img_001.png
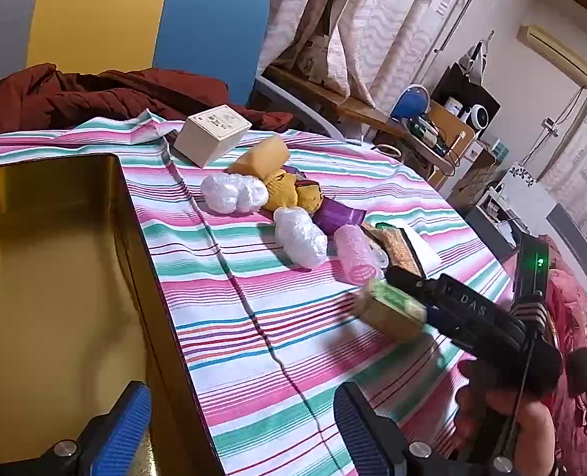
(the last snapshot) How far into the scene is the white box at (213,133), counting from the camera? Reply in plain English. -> The depth is 35.1cm.
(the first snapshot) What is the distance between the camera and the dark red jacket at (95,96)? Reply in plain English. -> 41.3cm from the camera.
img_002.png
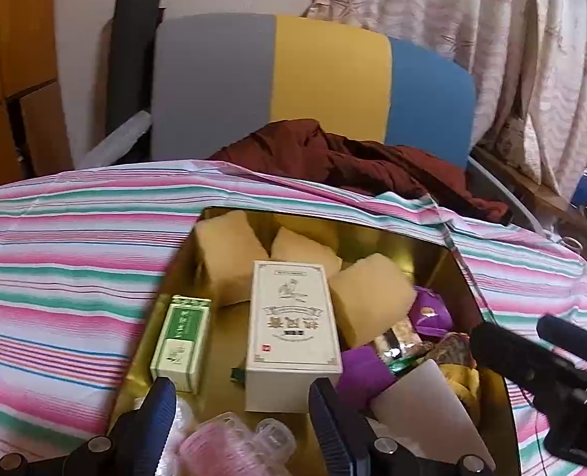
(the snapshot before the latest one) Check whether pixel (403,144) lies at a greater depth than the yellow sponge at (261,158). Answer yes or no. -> Yes
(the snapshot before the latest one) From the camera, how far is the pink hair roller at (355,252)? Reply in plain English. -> Somewhere near 32.3cm.
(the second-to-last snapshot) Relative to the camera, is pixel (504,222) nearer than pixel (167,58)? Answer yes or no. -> No
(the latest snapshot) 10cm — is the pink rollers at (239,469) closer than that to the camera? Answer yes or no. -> No
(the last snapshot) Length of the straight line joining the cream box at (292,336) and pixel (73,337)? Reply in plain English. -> I'd say 20.0cm.
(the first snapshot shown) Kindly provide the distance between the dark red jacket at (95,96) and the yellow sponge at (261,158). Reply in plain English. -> Roughly 32.8cm.
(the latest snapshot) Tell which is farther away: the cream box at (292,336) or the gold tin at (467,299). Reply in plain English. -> The more distant is the gold tin.
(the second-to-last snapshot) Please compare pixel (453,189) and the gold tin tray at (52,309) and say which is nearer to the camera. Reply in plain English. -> Looks like the gold tin tray at (52,309).
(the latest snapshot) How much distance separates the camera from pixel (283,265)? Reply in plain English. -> It's roughly 22.3cm from the lens.
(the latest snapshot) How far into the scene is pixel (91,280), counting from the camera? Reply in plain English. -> Estimated at 27.5cm.
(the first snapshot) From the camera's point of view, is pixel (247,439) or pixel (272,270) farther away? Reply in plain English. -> Pixel (272,270) is more distant.
